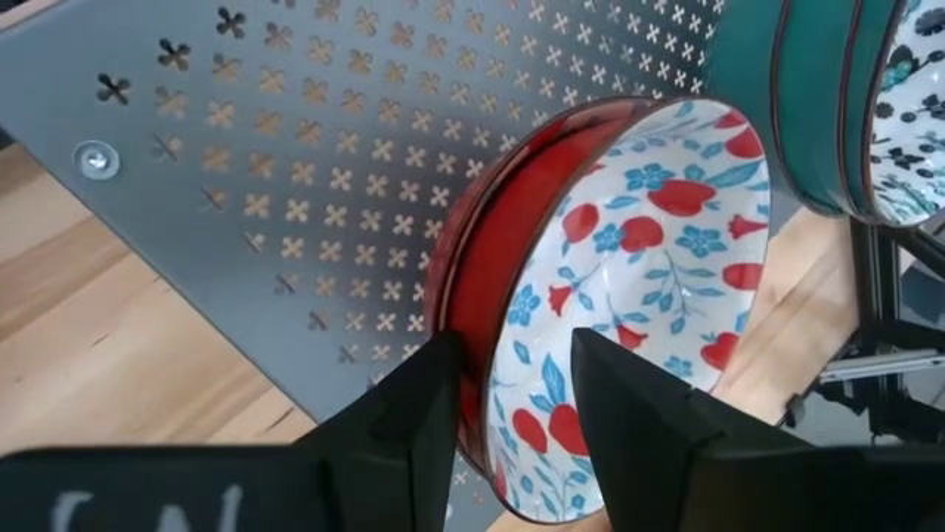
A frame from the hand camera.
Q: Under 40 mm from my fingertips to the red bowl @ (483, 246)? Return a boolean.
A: True
